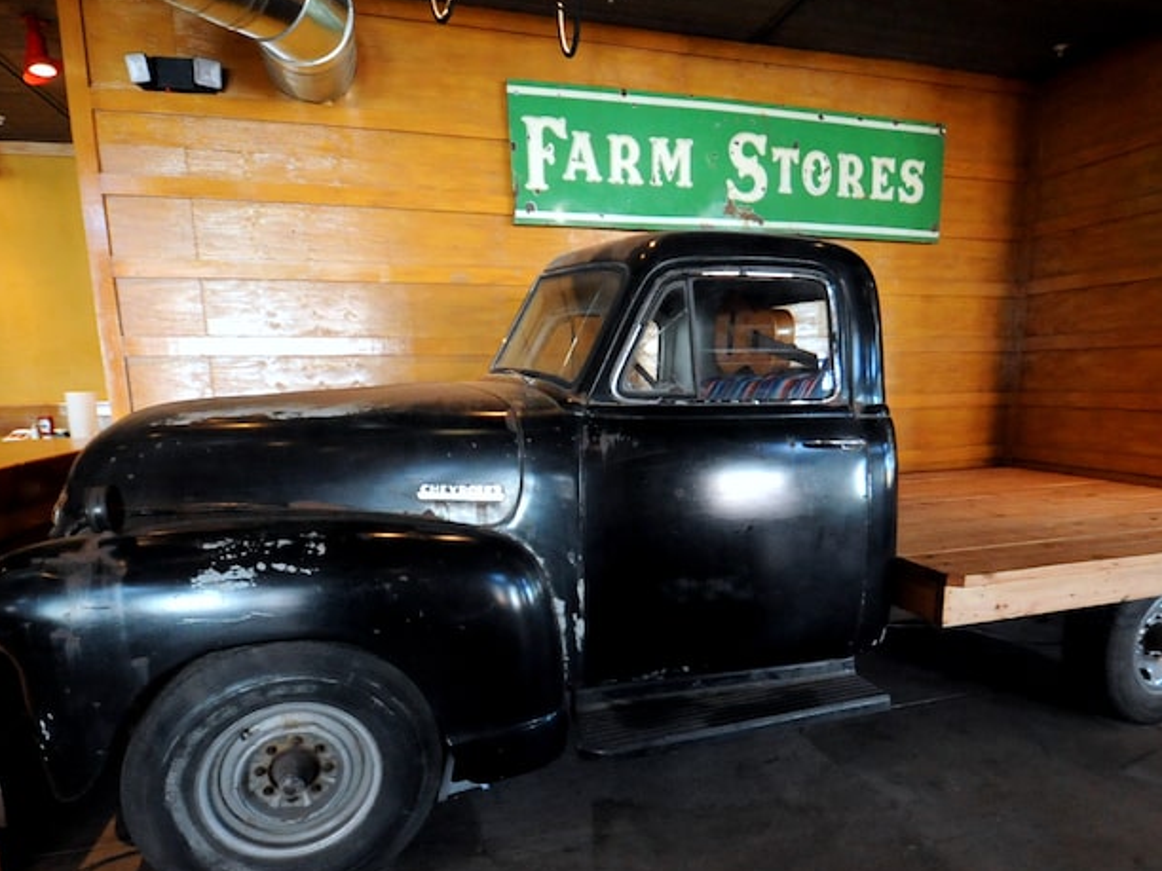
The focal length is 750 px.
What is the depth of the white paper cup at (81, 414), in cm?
332.8
